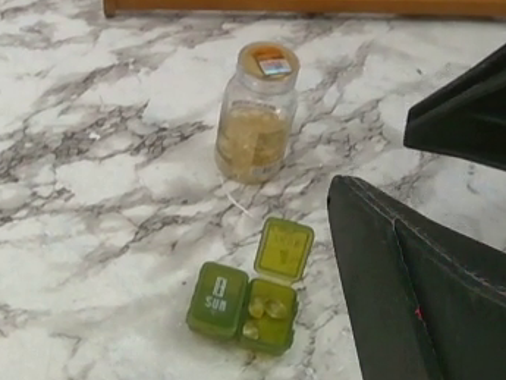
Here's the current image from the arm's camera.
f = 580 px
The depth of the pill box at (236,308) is 12.6 in.
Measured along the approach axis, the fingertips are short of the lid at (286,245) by 2.8 in.
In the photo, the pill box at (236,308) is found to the right of the gripper.
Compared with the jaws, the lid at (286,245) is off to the right.
